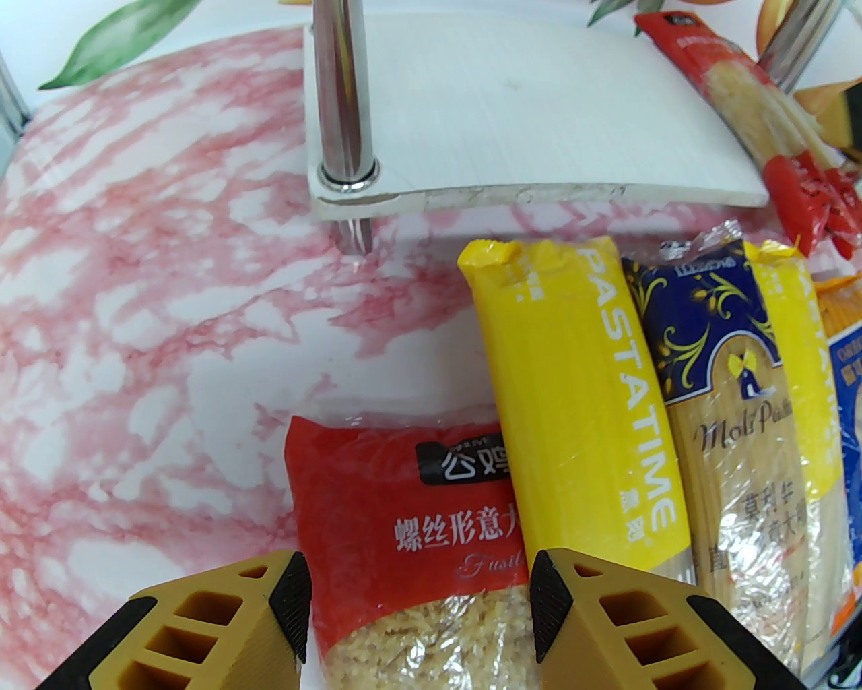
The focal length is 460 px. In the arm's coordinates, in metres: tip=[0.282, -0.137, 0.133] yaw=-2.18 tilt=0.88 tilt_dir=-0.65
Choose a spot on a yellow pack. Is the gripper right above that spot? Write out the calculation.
Yellow pack: at (572, 403)
Where the gripper would land: (387, 546)
Gap right in the image ≈ 0.071 m
Gap up in the image ≈ 0.051 m
Image right, in the arm's axes = (cos(yaw), sin(yaw)) = (cos(-2.18), sin(-2.18)) = (-0.572, -0.820)
Image up, in the arm's axes = (-sin(yaw), cos(yaw)) = (0.820, -0.572)
Move = gap right × image right + gap up × image up = 0.071 × (-0.572, -0.820) + 0.051 × (0.820, -0.572) = (0.001, -0.087) m
Target = tip + move = (0.282, -0.137) + (0.001, -0.087) = (0.283, -0.224) m
Length of the move = √(0.001² + (-0.087)²) = 0.087 m
Lined up (within 0.02 m)? 0.087 ≥ 0.02, so no
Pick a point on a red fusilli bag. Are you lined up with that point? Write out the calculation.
Red fusilli bag: at (404, 513)
Where the gripper would land: (387, 546)
Gap right in the image ≈ 0.007 m
Gap up in the image ≈ 0.014 m
Image right, in the arm's axes = (cos(yaw), sin(yaw)) = (cos(-2.18), sin(-2.18)) = (-0.572, -0.820)
Image up, in the arm's axes = (-sin(yaw), cos(yaw)) = (0.820, -0.572)
Move = gap right × image right + gap up × image up = 0.007 × (-0.572, -0.820) + 0.014 × (0.820, -0.572) = (0.007, -0.014) m
Target = tip + move = (0.282, -0.137) + (0.007, -0.014) = (0.289, -0.151) m
Length of the move = √(0.007² + (-0.014)²) = 0.016 m
Lined up (within 0.02 m)? 0.016 < 0.02, so yes
